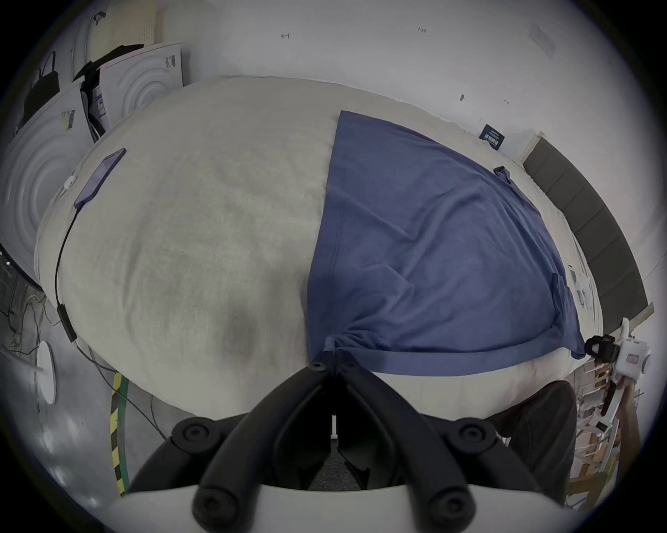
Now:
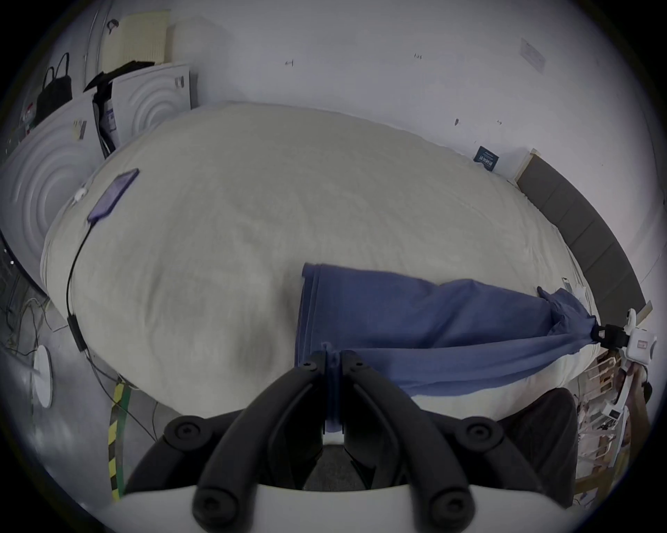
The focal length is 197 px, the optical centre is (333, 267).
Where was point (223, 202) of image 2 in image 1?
[206, 171]
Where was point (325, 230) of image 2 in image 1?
[316, 196]
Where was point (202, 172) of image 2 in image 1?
[187, 144]
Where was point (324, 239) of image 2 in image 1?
[315, 206]
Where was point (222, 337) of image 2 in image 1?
[198, 318]
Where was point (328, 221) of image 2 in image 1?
[321, 187]
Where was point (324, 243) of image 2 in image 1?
[315, 210]
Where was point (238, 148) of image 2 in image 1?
[227, 117]
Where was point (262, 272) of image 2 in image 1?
[243, 243]
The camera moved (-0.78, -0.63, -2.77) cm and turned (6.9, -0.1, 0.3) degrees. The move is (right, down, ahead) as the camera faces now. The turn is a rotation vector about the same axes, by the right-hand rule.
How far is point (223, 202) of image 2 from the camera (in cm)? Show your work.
Match in image 1: (206, 171)
Lens distortion: too large to triangulate
Depth ≈ 24.3 cm
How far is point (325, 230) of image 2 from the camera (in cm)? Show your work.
Match in image 1: (316, 196)
Lens distortion: small
Corrected for the turn = (316, 196) rotated by (-6.9, 0.1, -0.3) degrees = (317, 222)
Disparity in x = 317 − 325 = -8 px, too small to triangulate
Depth ≈ 24.5 cm
